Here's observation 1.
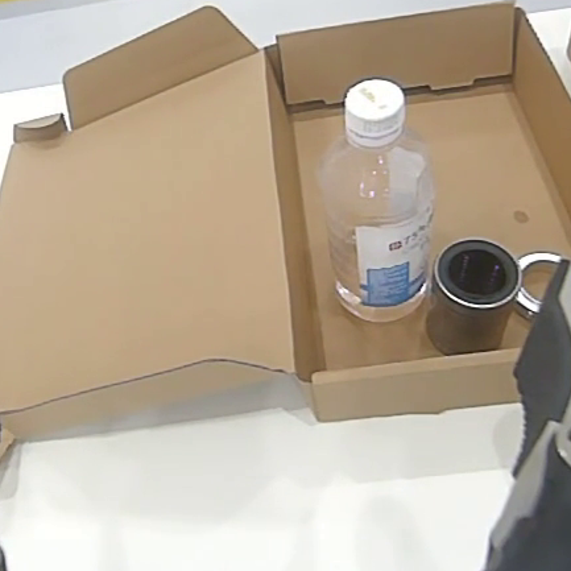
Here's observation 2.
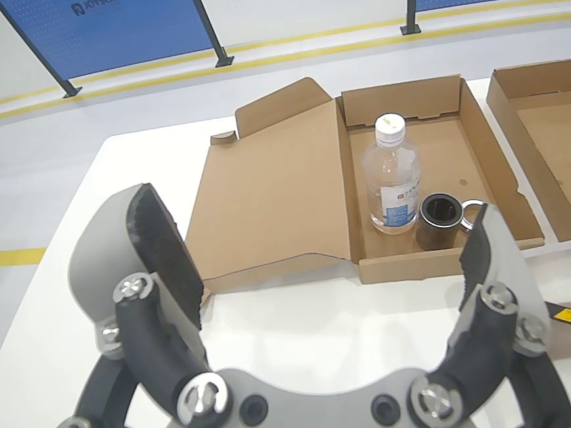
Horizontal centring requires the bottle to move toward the left.
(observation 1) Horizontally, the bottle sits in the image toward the right.
